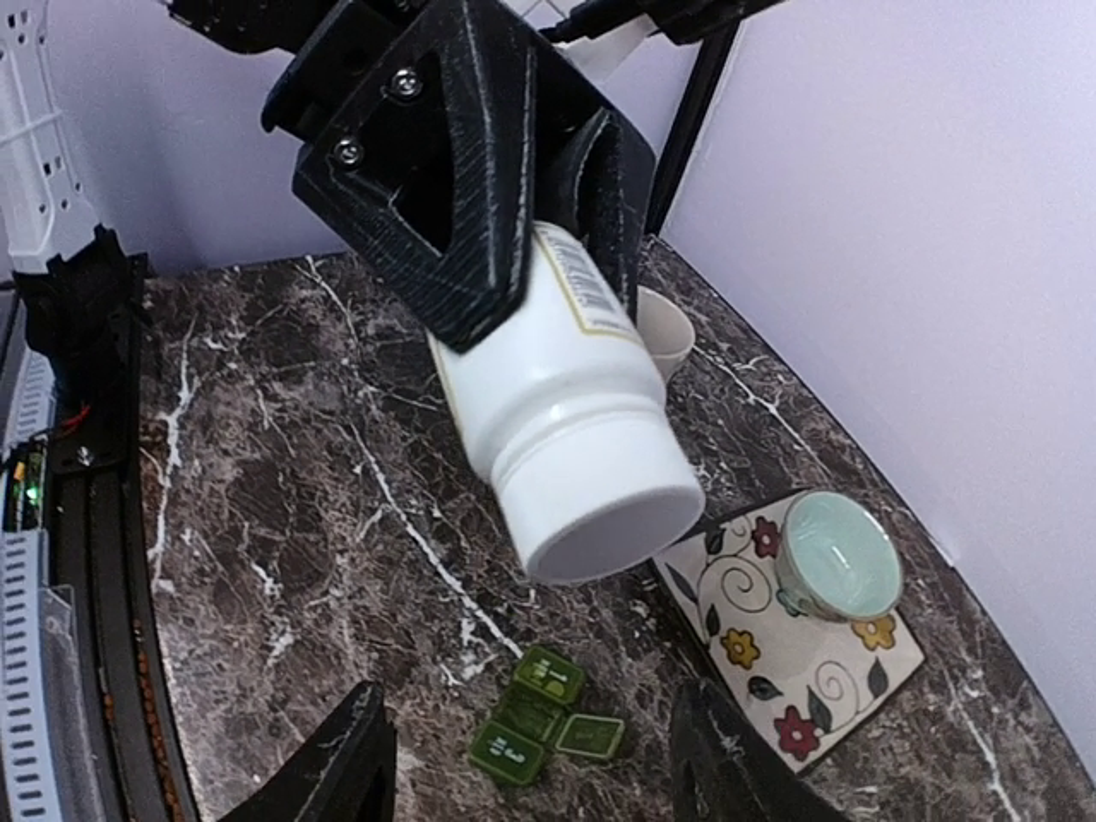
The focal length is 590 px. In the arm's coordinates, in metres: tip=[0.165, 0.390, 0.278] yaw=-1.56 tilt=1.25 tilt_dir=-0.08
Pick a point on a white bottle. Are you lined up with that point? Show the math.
White bottle: pixel (557, 401)
Spot straight below the gripper: below the image
Error right in the image ≈ -0.008 m
Error up in the image ≈ 0.028 m
Image right, in the arm's axes = (cos(yaw), sin(yaw)) = (cos(-1.56), sin(-1.56)) = (0.011, -1.000)
Image up, in the arm's axes = (-sin(yaw), cos(yaw)) = (1.000, 0.011)
Move = error right × image right + error up × image up = -0.008 × (0.011, -1.000) + 0.028 × (1.000, 0.011) = (0.028, 0.008) m
Goal = tip + move = (0.165, 0.390) + (0.028, 0.008) = (0.193, 0.398) m
Distance to move = √(0.028² + 0.008²) = 0.029 m
Lined up (within 0.02 m)? 0.029 ≥ 0.02, so no
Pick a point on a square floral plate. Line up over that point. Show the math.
Square floral plate: pixel (805, 677)
Spot straight below the gripper: below the image
Error right in the image ≈ 0.280 m
Error up in the image ≈ 0.103 m
Image right, in the arm's axes = (cos(yaw), sin(yaw)) = (cos(-1.56), sin(-1.56)) = (0.011, -1.000)
Image up, in the arm's axes = (-sin(yaw), cos(yaw)) = (1.000, 0.011)
Move = error right × image right + error up × image up = 0.280 × (0.011, -1.000) + 0.103 × (1.000, 0.011) = (0.106, -0.279) m
Goal = tip + move = (0.165, 0.390) + (0.106, -0.279) = (0.271, 0.111) m
Distance to move = √(0.106² + (-0.279)²) = 0.298 m
Lined up before the move (within 0.02 m)? 0.298 ≥ 0.02, so no
